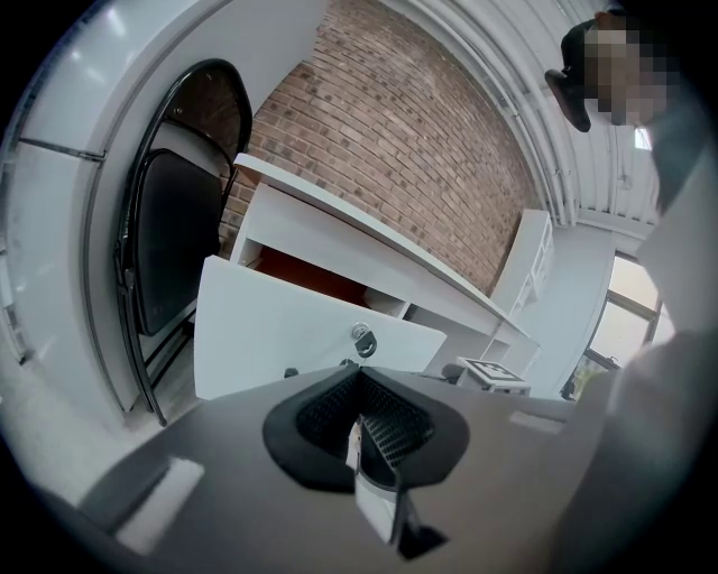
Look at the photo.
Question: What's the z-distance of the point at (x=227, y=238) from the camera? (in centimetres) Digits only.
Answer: 62.8

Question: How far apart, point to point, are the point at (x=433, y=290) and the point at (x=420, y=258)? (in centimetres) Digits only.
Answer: 15.1

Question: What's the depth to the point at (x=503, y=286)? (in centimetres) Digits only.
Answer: 128.3

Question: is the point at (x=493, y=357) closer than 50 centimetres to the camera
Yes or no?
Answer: No

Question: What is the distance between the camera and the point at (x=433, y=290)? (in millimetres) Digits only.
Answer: 369

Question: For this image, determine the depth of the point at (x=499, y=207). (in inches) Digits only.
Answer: 45.5

